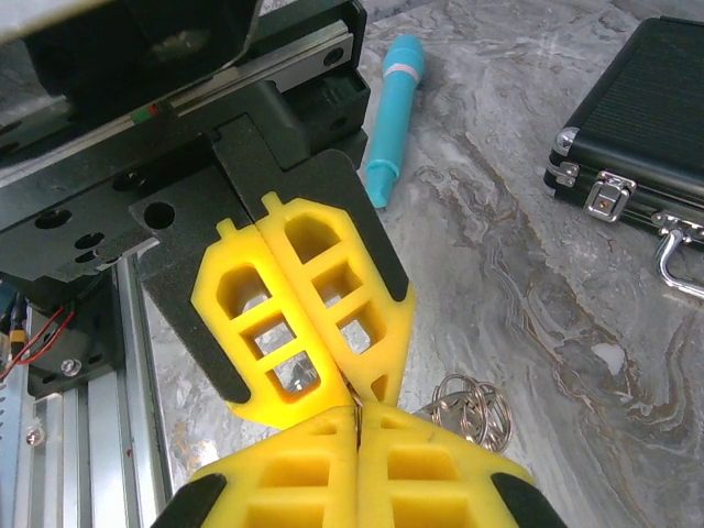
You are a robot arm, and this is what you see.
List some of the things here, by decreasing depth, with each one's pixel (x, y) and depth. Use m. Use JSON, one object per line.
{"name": "teal marker pen", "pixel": [404, 63], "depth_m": 0.449}
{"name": "black hard case", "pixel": [642, 122], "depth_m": 0.312}

